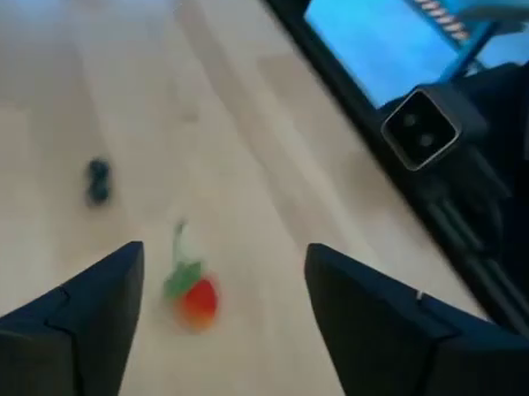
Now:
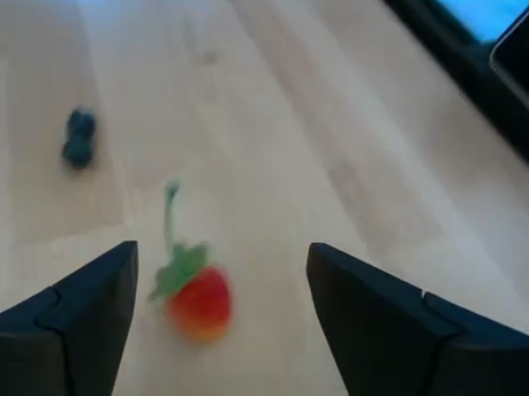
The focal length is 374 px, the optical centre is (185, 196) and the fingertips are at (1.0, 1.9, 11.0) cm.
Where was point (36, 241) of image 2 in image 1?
[71, 255]
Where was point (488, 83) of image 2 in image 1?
[381, 145]
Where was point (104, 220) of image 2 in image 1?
[123, 242]
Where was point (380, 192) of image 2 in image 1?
[310, 219]
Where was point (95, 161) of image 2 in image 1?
[111, 197]
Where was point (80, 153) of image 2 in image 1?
[101, 191]
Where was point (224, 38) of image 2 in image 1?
[200, 99]
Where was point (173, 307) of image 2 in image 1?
[174, 303]
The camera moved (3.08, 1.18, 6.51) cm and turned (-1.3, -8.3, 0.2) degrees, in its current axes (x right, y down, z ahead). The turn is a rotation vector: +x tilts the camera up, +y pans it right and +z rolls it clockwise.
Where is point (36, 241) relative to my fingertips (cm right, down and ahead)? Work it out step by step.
Match in image 1: (71, 255)
Lens distortion: small
Without the rotation = (71, 255) rotated by (1.3, 8.3, -0.2) degrees = (129, 245)
Shift in x = 129 − 36 = 93 px
Pixels from centre = 129 − 185 = -56 px
Depth = (focal length × move right − pixels from centre × move ahead) ÷ shift = (374 × 3.08 − (-56) × 6.51) ÷ 93 = (1151.92 − (-364.56)) ÷ 93 = 1516.48 ÷ 93 = 16.3 cm
Right of the camera = (x − centre x) × depth ÷ focal length = (36 − 185) × 16.3 ÷ 374 = -6.5 cm
Down from the camera = (y − centre y) × depth ÷ focal length = (241 − 196) × 16.3 ÷ 374 = 2.0 cm
Offset = (right, down, depth) − fingertips = (-6.5, 2.0, 16.3) − (1.0, 1.9, 11.0) = (-7.5, 0.1, 5.3) cm
Between the fingers? no
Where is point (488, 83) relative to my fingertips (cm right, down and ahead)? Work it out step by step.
Match in image 1: (381, 145)
Lens distortion: small
Without the rotation = (381, 145) rotated by (1.3, 8.3, -0.2) degrees = (457, 130)
Shift in y = 130 − 83 = 47 px
Pixels from centre = 130 − 196 = -66 px
Depth = (focal length × move down − pixels from centre × move ahead) ÷ shift = (374 × 1.18 − (-66) × 6.51) ÷ 47 = (441.32 − (-429.66)) ÷ 47 = 870.98 ÷ 47 = 18.5 cm
Right of the camera ≈ 15.2 cm
Down from the camera ≈ -5.7 cm
Offset = (right, down, depth) − fingertips = (15.2, -5.7, 18.5) − (1.0, 1.9, 11.0) = (14.2, -7.6, 7.5) cm
Between the fingers? no
